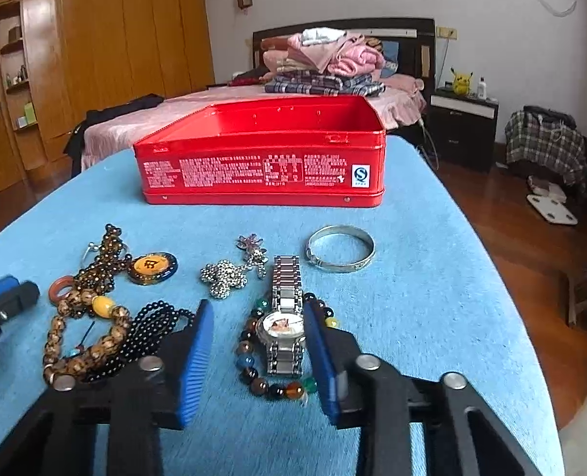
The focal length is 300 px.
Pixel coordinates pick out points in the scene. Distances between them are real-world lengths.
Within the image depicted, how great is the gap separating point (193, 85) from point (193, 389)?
12.764 feet

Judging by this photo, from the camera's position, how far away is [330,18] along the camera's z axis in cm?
211.7

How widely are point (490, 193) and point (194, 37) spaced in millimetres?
3570

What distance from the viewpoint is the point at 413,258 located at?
19.2cm

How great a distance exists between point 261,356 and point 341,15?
9.158 ft

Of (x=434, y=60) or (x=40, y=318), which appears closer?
(x=40, y=318)

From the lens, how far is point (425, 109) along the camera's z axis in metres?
1.758

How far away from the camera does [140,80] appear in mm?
2667

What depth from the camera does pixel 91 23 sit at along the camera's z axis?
6.273ft

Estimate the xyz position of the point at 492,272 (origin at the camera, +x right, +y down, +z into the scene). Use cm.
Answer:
(13.9, 2.4, 17.2)

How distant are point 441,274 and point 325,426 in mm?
121

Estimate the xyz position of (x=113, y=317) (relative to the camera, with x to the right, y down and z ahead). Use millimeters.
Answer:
(-103, 47, 146)

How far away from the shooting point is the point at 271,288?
17.8cm

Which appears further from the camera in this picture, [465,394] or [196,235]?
[196,235]

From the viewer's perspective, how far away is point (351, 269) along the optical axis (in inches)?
7.26

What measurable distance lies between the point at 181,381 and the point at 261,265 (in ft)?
0.435

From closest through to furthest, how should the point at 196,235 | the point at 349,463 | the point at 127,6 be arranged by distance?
the point at 349,463
the point at 196,235
the point at 127,6

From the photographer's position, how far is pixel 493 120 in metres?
1.434

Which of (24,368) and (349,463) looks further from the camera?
(24,368)

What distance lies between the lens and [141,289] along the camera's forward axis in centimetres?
17.8

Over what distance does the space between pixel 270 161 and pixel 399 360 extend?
182 millimetres

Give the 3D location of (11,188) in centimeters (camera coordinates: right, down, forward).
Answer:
(-306.3, -53.6, 213.0)

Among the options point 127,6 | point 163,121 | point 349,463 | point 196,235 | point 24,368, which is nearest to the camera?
point 349,463
